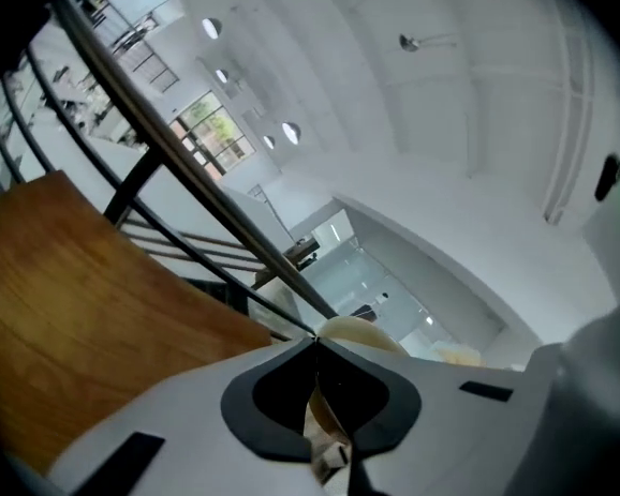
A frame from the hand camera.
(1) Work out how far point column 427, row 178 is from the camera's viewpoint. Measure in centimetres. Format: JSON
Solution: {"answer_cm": 198.5}
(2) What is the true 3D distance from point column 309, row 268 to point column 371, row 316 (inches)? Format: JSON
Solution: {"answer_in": 116.4}
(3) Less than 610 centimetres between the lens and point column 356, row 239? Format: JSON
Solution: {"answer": true}
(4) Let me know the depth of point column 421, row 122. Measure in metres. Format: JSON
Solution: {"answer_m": 1.940}
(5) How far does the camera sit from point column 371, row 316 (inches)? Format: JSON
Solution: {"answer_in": 54.1}
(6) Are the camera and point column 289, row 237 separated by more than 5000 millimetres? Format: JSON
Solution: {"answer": false}
